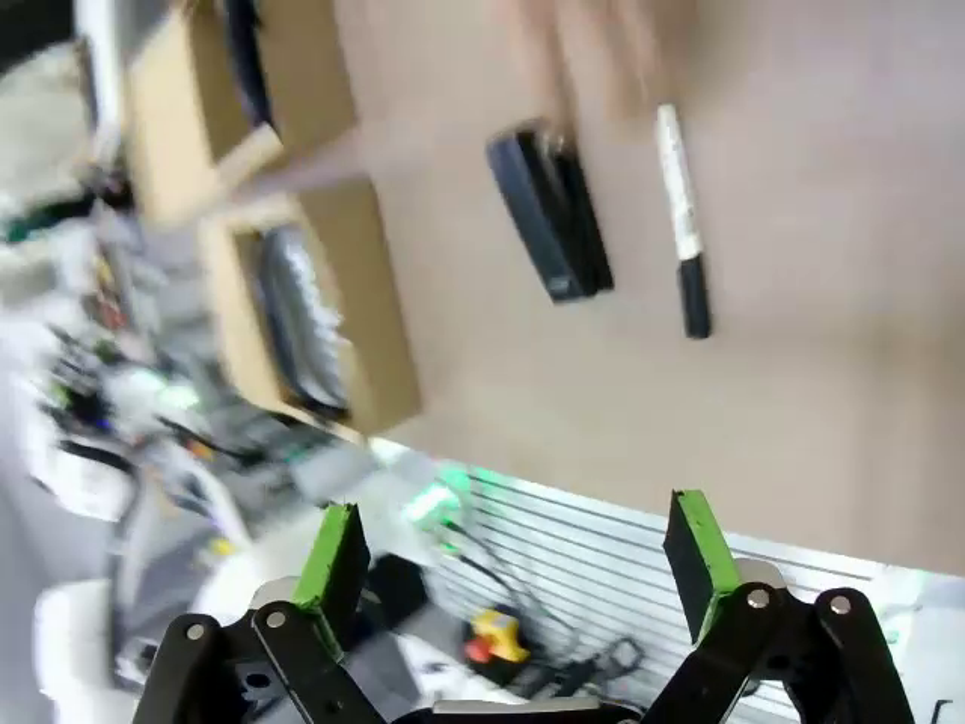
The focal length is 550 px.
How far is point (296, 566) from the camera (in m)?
0.689
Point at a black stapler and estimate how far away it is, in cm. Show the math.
Location: (534, 165)
Edges: (520, 127), (588, 297)
Size in pixels = √((588 - 520)² + (297 - 127)²) = 183 px
Physical size ≈ 11.3 cm
Depth = focal length × physical size / size in pixels = 550 × 11.3 / 183 = 34.0 cm
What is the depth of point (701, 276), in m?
0.306
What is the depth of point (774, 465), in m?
0.317
